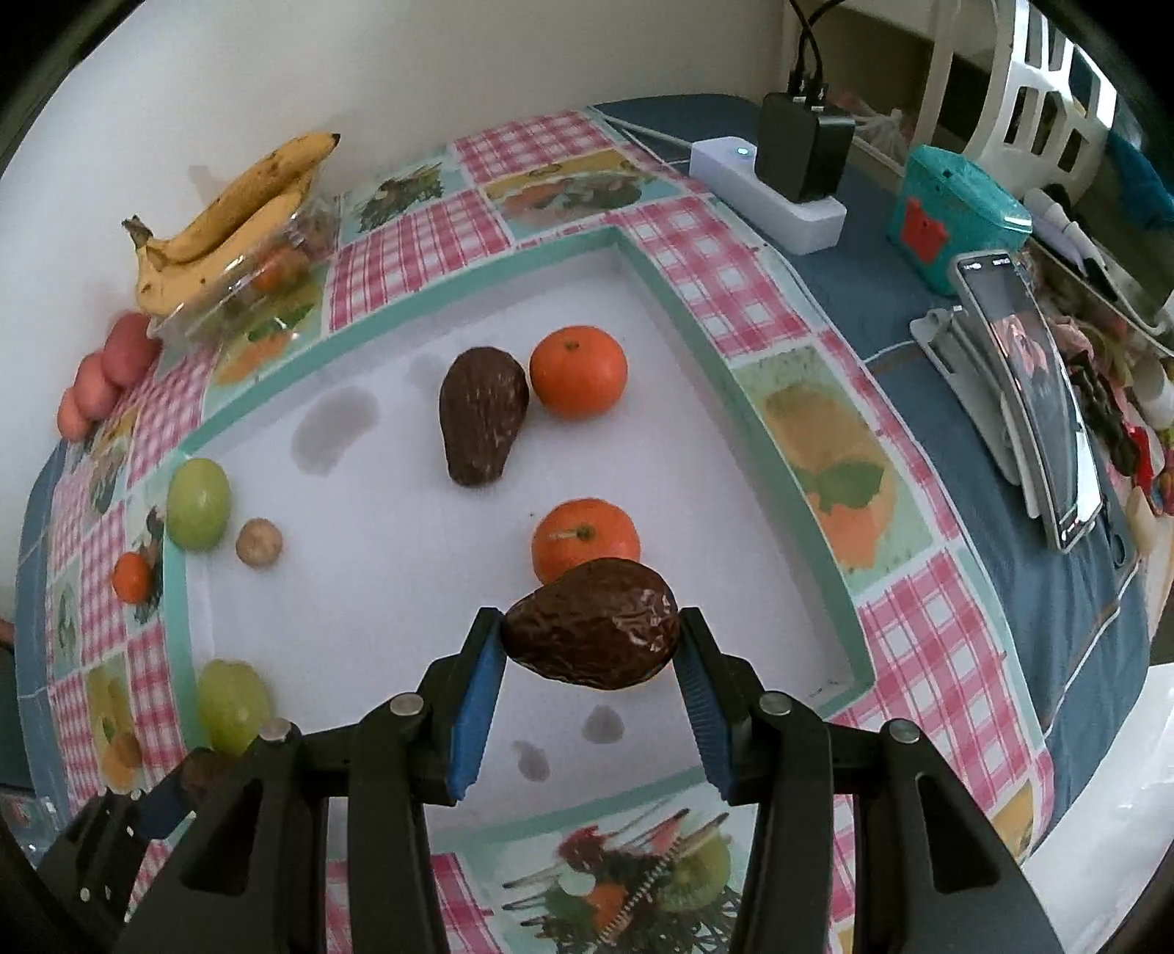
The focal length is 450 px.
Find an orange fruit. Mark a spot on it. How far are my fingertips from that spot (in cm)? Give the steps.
Where the fingertips would meet: at (588, 628), depth: about 12.9 cm
Orange fruit: at (577, 365), depth: about 16.3 cm
Ahead = object depth - fingertip depth = 16.3 - 12.9 = 3.4 cm
Right of the fingertips: about -0.4 cm
Down from the fingertips: about -8.9 cm
Straight-line distance = sqrt(ahead^2 + right^2 + down^2) = sqrt(3.4^2 + (-0.4)^2 + (-8.9)^2) = 9.5 cm
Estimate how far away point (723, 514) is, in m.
0.17
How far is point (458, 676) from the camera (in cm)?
8.8
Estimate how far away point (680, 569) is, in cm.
16.5
